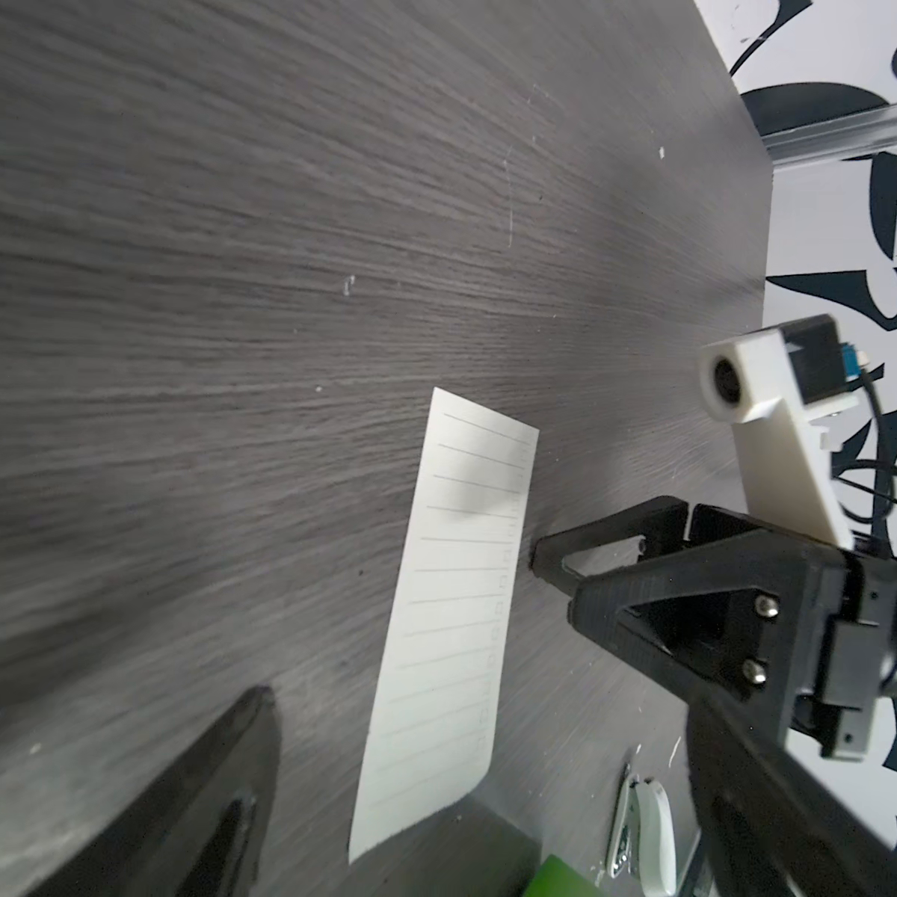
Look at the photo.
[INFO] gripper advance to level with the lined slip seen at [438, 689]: 0.060 m
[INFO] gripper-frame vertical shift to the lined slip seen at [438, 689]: Down: 0.072 m
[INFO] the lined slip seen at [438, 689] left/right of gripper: Left
